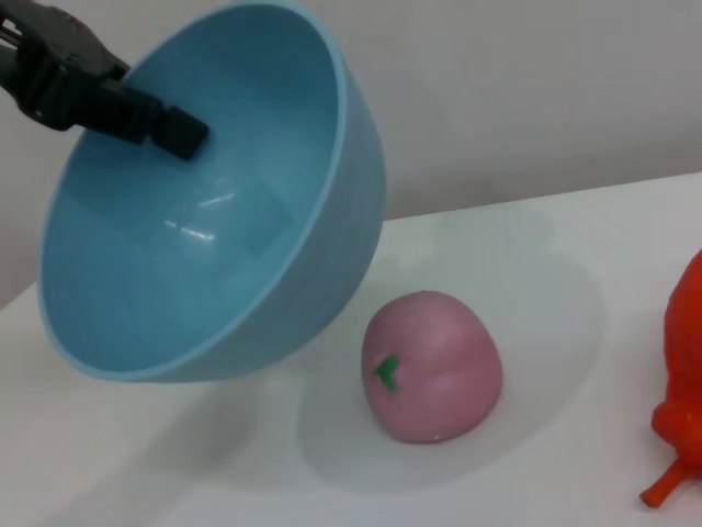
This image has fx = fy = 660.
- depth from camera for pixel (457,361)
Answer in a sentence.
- In this image, the depth of pixel (457,361) is roughly 265 mm.
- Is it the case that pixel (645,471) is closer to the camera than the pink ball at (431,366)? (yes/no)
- yes
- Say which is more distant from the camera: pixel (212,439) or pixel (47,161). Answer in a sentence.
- Comparing how far pixel (212,439) and pixel (47,161) are from the camera, the farther is pixel (47,161).
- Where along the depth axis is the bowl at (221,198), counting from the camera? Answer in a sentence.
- The camera is separated from the bowl at (221,198) by 332 mm.
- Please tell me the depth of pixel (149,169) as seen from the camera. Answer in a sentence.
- The scene depth at pixel (149,169) is 328 mm.
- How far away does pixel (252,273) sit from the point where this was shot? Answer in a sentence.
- The camera is separated from pixel (252,273) by 318 mm.
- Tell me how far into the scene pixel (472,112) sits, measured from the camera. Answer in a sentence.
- From where the picture was taken, pixel (472,112) is about 424 mm away.
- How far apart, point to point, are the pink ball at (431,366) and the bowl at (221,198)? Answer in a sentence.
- The direct distance between the pink ball at (431,366) and the bowl at (221,198) works out to 140 mm.
